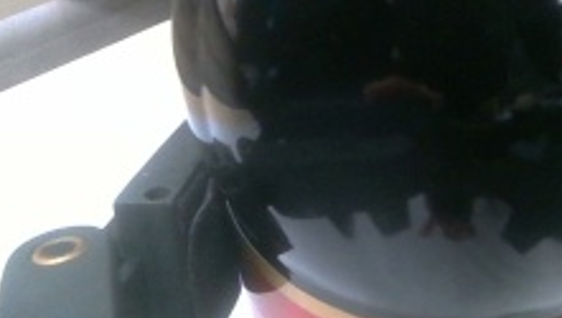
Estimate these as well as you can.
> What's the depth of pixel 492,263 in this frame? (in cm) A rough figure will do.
approximately 6 cm
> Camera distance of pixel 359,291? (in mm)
approximately 67 mm
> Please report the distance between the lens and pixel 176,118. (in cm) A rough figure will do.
approximately 32 cm
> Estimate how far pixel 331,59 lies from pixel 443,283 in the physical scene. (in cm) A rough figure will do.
approximately 3 cm
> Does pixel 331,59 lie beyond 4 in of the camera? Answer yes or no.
no
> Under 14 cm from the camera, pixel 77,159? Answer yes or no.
no
